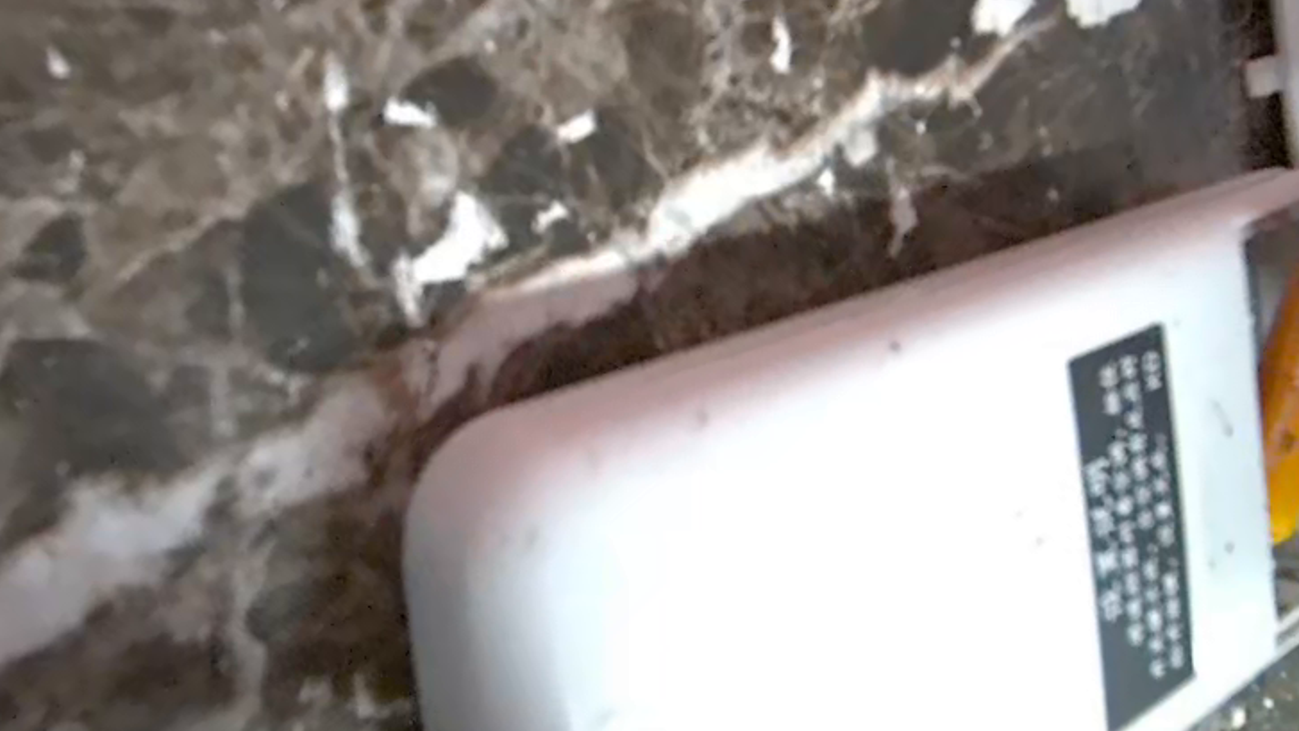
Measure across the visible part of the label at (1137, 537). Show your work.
True size ~ 3.7 cm
Edges: (1115, 341), (1156, 705)
Size in pixels = sqrt((1156 - 1115)**2 + (705 - 341)**2) = 366 px
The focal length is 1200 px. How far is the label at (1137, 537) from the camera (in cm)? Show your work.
Depth = focal length * true size / size in pixels = 1200 * 3.7 / 366 = 12.1 cm
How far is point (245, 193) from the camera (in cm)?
8.9
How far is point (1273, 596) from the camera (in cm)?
13.9
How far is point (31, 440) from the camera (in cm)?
8.1
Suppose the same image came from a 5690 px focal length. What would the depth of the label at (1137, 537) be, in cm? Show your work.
Depth = focal length * true size / size in pixels = 5690 * 3.7 / 366 = 57.5 cm
